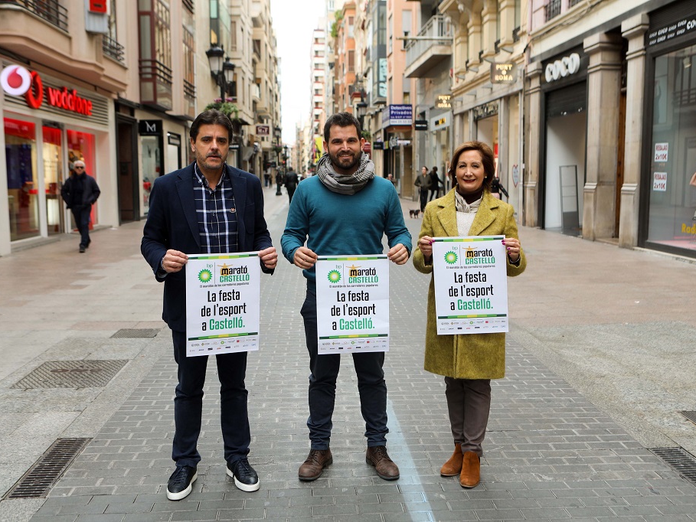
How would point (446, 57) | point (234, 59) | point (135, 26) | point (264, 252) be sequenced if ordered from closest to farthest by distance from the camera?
point (264, 252)
point (135, 26)
point (446, 57)
point (234, 59)

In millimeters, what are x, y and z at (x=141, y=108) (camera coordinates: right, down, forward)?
(-7360, -5439, 25076)

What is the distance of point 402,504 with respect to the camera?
364 centimetres

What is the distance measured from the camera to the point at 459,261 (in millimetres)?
3889

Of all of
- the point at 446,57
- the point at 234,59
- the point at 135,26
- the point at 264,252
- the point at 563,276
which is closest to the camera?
the point at 264,252

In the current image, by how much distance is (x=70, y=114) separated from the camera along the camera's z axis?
1867cm

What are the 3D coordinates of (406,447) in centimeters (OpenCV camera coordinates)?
(37, 116, 439)

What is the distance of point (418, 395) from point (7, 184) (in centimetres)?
1305

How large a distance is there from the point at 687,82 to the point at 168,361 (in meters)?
11.3

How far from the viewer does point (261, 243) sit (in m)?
3.92

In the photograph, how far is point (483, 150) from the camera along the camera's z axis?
3888 mm

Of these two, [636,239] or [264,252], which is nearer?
[264,252]

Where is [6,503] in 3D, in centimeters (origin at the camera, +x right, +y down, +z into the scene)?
(-176, 125, 364)

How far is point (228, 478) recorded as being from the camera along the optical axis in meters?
3.95

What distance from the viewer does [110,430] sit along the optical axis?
15.4ft

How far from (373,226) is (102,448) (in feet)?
7.19

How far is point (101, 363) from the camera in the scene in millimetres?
6443

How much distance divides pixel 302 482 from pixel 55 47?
1453 centimetres

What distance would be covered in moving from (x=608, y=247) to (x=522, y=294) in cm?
657

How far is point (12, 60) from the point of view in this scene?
14.9 meters

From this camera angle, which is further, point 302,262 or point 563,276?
point 563,276

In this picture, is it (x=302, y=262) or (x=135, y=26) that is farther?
(x=135, y=26)

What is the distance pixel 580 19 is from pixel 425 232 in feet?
50.3
